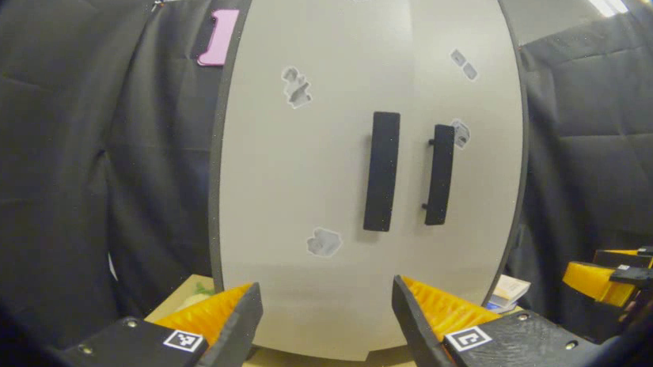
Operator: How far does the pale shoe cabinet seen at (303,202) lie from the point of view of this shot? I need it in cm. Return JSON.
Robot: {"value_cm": 35.8}
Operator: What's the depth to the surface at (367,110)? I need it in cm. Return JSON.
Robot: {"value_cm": 34.1}
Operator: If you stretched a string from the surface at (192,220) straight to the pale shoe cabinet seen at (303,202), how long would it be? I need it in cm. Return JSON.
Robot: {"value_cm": 75.6}
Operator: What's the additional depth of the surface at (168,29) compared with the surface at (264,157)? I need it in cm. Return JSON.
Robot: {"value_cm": 45.0}
